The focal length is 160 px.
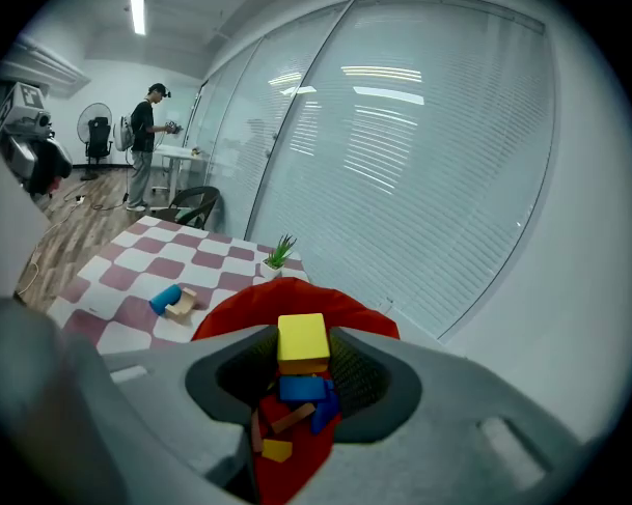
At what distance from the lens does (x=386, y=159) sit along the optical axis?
47.9 cm

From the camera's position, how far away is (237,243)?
0.51m

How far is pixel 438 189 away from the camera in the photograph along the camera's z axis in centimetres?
40.1

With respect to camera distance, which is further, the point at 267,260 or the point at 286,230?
the point at 286,230

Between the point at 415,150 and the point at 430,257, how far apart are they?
1.150 feet

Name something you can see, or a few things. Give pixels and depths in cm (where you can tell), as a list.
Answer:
- blue block (301, 388)
- yellow block (301, 338): 10.4 cm
- container (238, 305): 12.5 cm

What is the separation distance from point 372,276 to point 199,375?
0.58m

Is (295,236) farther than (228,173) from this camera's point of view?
No

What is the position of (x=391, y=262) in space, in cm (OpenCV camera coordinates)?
(26.2, 3.6, 51.4)

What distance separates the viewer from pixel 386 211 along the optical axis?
20.00 inches

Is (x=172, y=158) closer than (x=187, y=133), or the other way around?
(x=172, y=158)

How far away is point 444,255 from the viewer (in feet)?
1.35

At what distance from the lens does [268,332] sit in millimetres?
97

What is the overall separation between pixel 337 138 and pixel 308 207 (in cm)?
32.8

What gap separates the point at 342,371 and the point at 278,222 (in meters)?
0.81

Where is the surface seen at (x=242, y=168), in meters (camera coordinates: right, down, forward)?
(-0.512, -0.594, 0.956)

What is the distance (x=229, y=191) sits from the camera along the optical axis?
109.0 centimetres

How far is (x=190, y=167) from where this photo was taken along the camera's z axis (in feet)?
6.11
